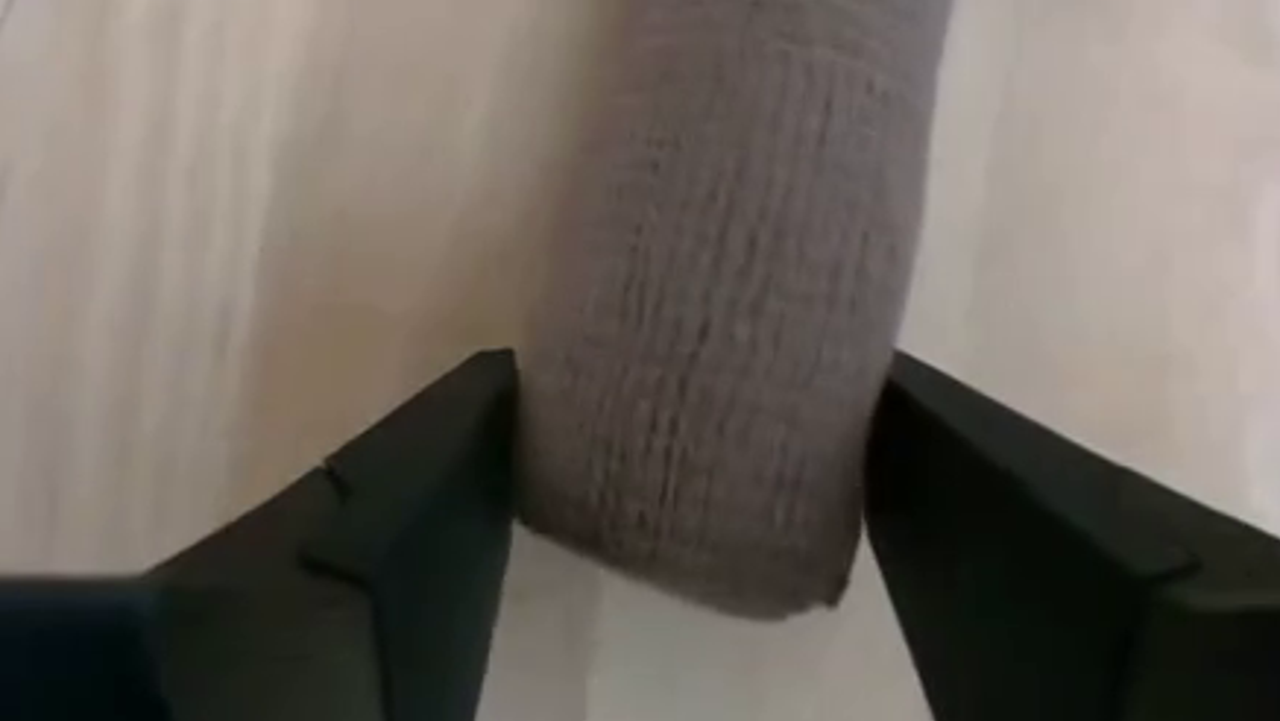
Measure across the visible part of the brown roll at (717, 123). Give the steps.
Physical size ~ 3.5 cm
Edges: (596, 99), (923, 164)
Size in the image = sqrt((923 - 596)**2 + (164 - 99)**2) = 333 px
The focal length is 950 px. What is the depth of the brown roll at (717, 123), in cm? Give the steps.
Depth = focal length * physical size / size in the image = 950 * 3.5 / 333 = 10.0 cm
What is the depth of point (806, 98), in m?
0.093
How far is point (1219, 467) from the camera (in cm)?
14.2
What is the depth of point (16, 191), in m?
0.111
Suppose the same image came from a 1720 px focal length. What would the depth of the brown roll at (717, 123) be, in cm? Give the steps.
Depth = focal length * physical size / size in the image = 1720 * 3.5 / 333 = 18.1 cm
